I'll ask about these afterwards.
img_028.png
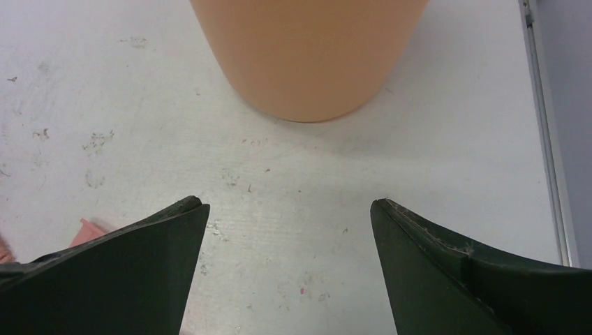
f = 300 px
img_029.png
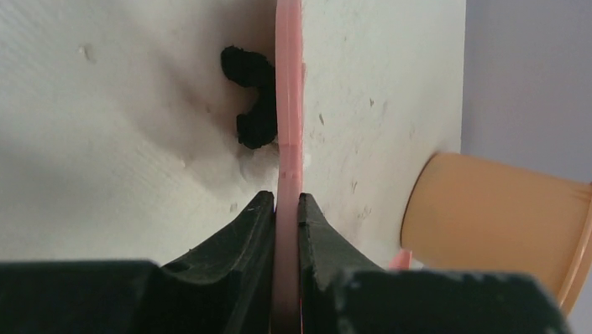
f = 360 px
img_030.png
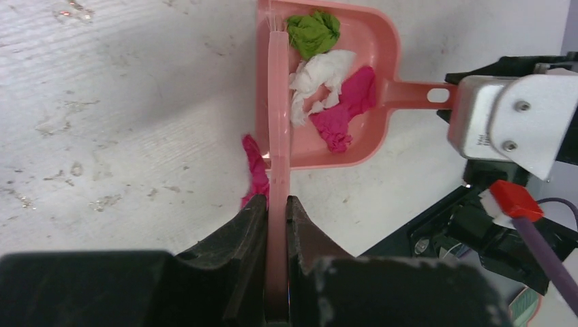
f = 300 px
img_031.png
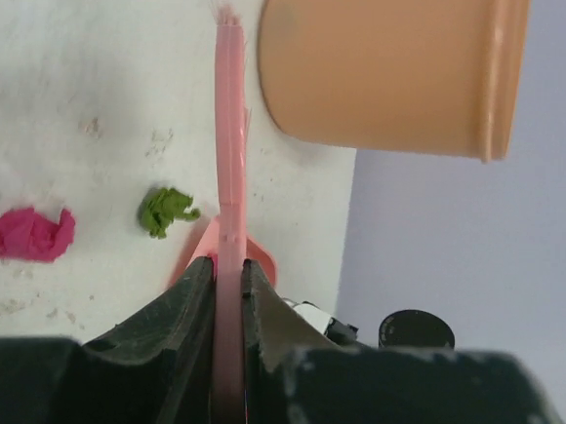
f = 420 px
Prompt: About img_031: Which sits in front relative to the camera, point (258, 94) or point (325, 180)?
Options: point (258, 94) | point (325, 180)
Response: point (258, 94)

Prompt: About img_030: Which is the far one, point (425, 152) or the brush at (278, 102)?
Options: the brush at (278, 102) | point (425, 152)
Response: point (425, 152)

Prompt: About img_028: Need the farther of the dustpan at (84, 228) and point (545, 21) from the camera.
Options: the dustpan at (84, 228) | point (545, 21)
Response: point (545, 21)

